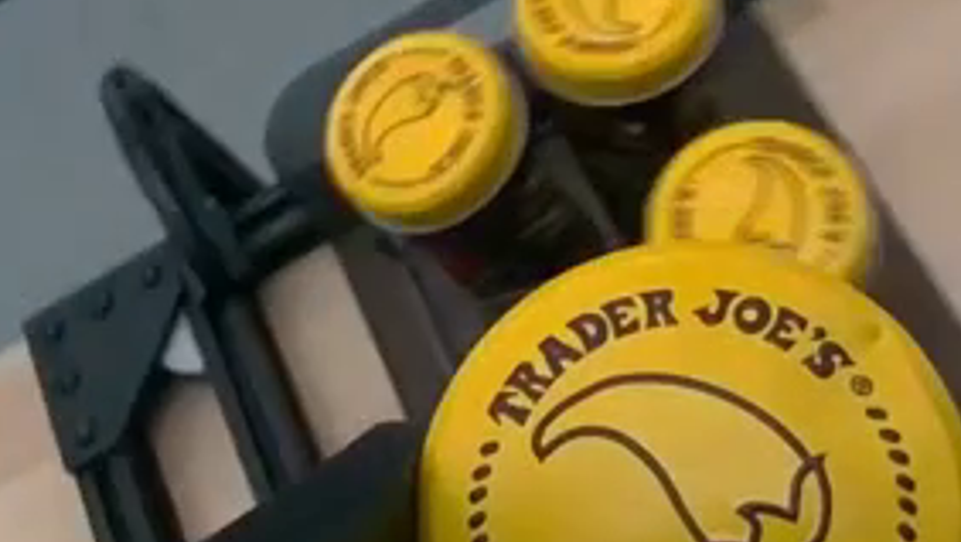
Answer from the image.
How much is the width of the round yellow lid at (424, 124) in cm? Round it. Answer in a sentence.
Answer:
The real width of the round yellow lid at (424, 124) is roughly 5 cm.
I'd like the distance from the camera to the round yellow lid at (424, 124). Use cm. Round it. Answer in a sentence.
Answer:
The round yellow lid at (424, 124) appears at a camera distance of 26 cm.
